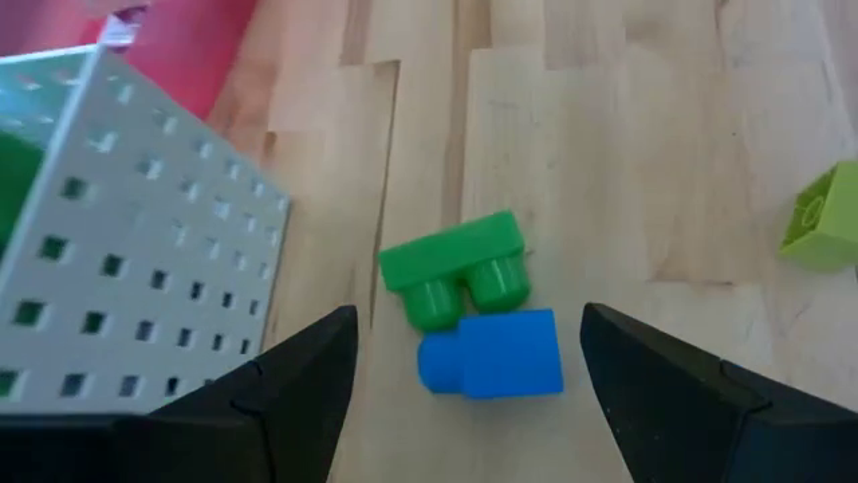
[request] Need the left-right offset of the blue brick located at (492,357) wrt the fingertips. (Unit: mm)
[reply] 13 mm right
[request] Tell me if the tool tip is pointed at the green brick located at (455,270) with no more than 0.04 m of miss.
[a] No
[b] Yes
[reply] b
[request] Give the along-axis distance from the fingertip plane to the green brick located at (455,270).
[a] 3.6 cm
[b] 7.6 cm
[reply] b
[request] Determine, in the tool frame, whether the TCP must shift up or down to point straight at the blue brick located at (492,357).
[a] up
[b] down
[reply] b
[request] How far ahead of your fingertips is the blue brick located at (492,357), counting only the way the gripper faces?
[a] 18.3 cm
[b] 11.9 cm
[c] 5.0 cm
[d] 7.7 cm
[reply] c
